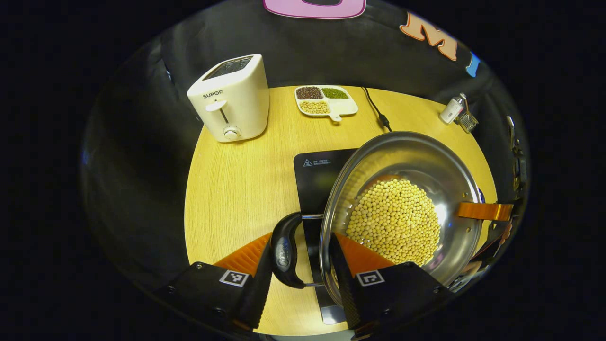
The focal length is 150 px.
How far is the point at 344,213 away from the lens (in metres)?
0.18

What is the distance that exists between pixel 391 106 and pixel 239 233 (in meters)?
0.52

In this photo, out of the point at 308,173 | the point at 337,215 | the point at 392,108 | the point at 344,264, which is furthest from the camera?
the point at 392,108

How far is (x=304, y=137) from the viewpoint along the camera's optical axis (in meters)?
0.29

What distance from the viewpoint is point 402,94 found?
40.6 centimetres

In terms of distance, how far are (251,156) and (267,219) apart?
136mm

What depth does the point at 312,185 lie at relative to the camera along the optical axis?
22.9 cm

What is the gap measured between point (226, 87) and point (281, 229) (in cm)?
22.0

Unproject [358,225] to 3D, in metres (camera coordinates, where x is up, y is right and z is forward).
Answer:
(-0.075, 0.070, 0.172)

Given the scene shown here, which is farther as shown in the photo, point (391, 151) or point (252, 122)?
point (252, 122)

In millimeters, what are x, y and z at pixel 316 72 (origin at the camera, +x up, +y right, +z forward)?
(314, 37, 327)

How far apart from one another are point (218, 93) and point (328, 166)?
0.22 metres

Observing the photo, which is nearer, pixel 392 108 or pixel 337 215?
pixel 337 215

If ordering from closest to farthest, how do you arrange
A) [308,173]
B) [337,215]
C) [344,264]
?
[344,264] < [337,215] < [308,173]

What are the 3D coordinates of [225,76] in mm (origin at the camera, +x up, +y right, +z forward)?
(167, -118, 160)

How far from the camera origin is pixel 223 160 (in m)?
0.27

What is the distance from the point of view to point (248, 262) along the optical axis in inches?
3.33

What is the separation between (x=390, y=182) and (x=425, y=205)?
0.09m

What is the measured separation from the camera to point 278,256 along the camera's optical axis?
104 millimetres

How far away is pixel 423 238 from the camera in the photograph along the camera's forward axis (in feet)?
0.52

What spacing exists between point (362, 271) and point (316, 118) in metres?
0.33

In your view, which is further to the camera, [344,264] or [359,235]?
[359,235]

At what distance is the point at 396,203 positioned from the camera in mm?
182
